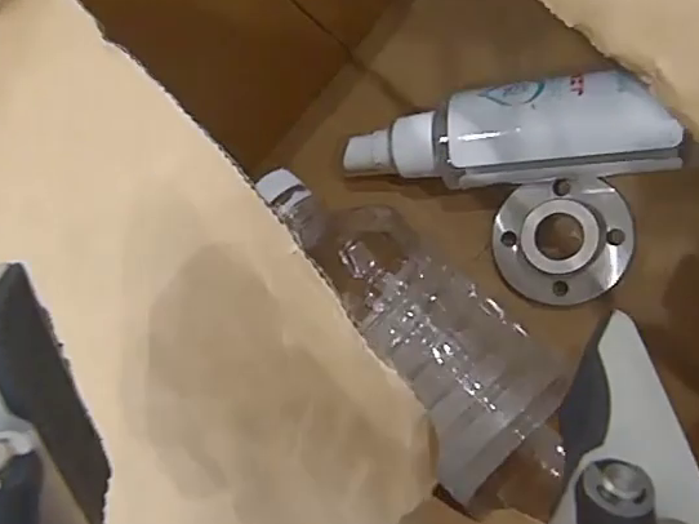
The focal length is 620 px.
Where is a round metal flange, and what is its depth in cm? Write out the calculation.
Location: (562, 240)
Edges: (493, 241), (633, 241)
Size in pixels = 633 - 493 = 140 px
Real size ~ 5.6 cm
Depth = focal length * real size / size in pixels = 620 * 5.6 / 140 = 24.8 cm
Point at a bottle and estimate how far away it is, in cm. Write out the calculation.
Location: (596, 123)
Edges: (510, 84), (521, 183)
Size in pixels = sqrt((521 - 510)**2 + (183 - 84)**2) = 100 px
Real size ~ 3.9 cm
Depth = focal length * real size / size in pixels = 620 * 3.9 / 100 = 24.2 cm
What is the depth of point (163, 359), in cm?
15.0
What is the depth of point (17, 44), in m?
0.16
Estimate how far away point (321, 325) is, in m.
0.13
